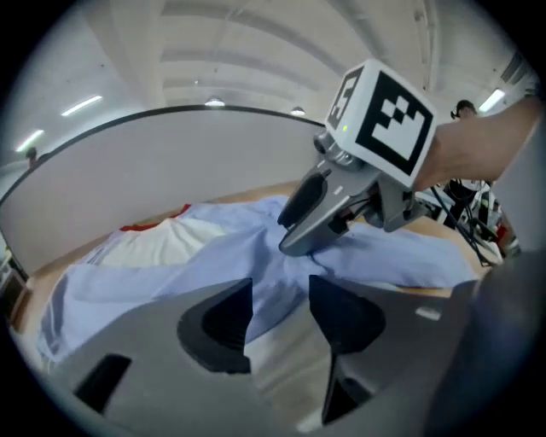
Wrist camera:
Work out how far point (338, 166) is from the camera's viewpoint. Reply in plain English.
Answer:
4.8 inches from the camera.
What distance separates point (251, 250) from point (338, 166)? Reply in plain English.
Answer:
roughly 5.0 inches
How far is point (383, 140) from me, looking through this camera? Reply in plain English.
Answer:
Estimated at 2.8 inches.
depth of point (262, 219)
Reply in plain English.
Answer:
Roughly 8.8 inches.
